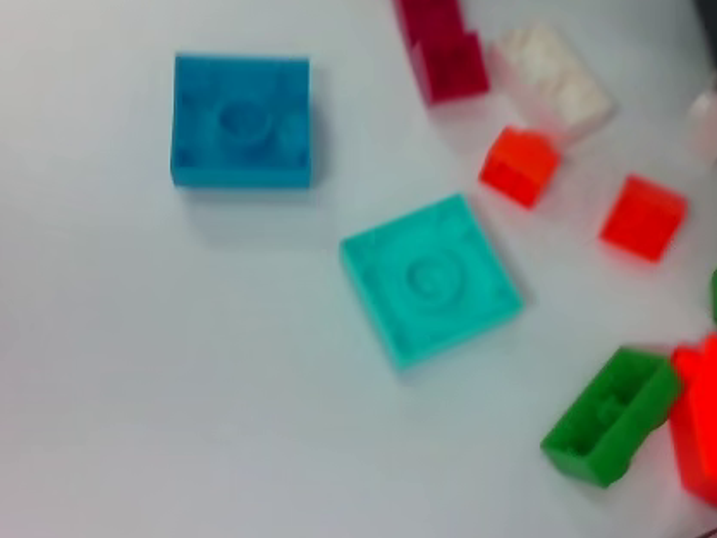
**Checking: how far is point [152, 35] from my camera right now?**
26 cm.

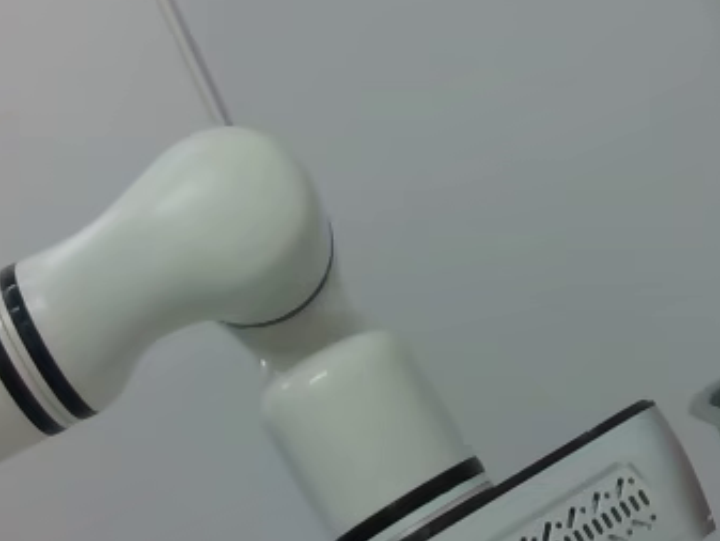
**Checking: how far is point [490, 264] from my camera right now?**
84 cm.

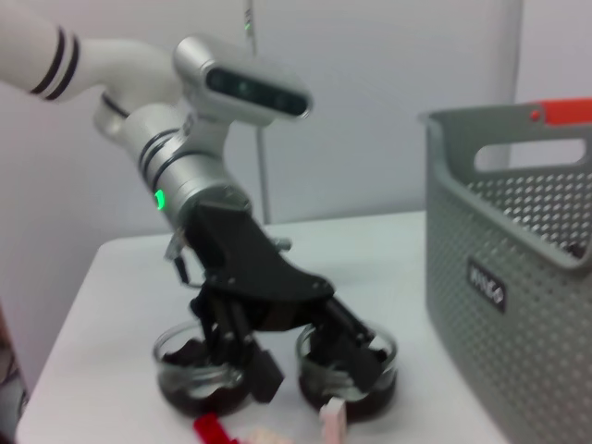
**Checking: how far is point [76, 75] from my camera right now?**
41 cm.

